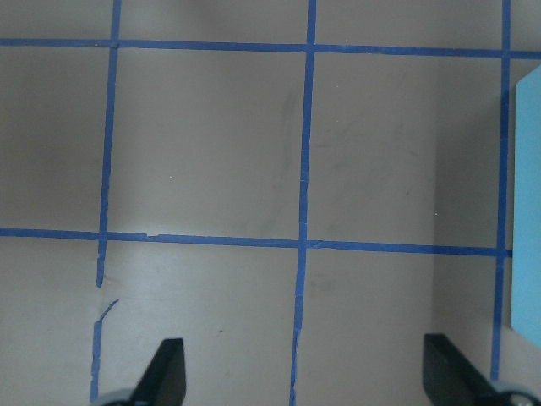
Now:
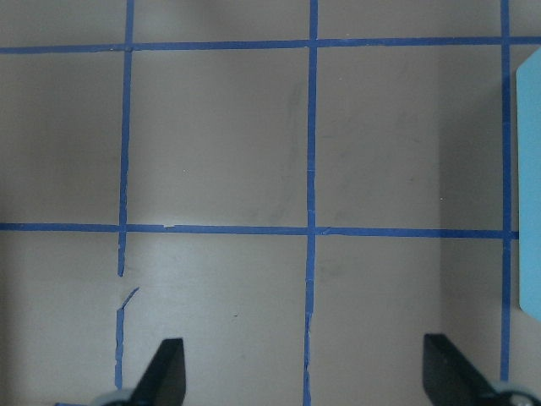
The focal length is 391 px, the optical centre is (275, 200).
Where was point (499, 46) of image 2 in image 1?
[499, 60]
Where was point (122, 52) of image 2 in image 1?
[107, 49]
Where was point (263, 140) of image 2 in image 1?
[254, 148]
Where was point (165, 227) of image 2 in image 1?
[148, 236]
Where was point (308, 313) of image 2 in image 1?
[297, 329]
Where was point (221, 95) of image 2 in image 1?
[211, 98]
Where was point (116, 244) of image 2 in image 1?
[95, 253]
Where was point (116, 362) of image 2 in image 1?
[91, 377]
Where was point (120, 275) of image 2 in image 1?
[98, 286]
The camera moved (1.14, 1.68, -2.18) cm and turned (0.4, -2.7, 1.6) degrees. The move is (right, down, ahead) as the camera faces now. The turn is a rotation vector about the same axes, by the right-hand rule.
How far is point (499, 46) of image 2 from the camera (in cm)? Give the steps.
In image 1: (499, 60)
Lens distortion: small
Corrected for the turn = (499, 60) rotated by (-0.4, 2.7, -1.6) degrees = (519, 53)
Shift in x = 519 - 499 = 20 px
Pixels from centre = 519 - 275 = 244 px
Depth = (focal length * move right - pixels from centre * move ahead) / shift = (391 * 1.14 - 244 * (-2.18)) / 20 = (445.74 - (-531.92)) / 20 = 977.66 / 20 = 48.9 cm
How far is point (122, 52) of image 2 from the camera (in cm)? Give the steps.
In image 1: (107, 49)
Lens distortion: small
Corrected for the turn = (107, 49) rotated by (-0.4, 2.7, -1.6) degrees = (125, 59)
Shift in y = 59 - 52 = 7 px, too small to triangulate
Depth by eye: about 52.1 cm
